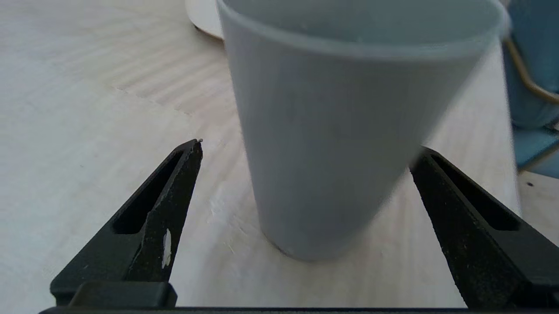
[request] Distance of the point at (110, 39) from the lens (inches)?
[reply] 13.4
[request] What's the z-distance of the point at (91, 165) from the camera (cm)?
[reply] 19.1
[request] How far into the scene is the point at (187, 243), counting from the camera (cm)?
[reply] 15.2
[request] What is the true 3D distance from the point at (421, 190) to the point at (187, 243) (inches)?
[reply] 4.7
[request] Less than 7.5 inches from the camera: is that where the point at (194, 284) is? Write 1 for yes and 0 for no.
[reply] 1
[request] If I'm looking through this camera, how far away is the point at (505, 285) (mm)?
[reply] 69
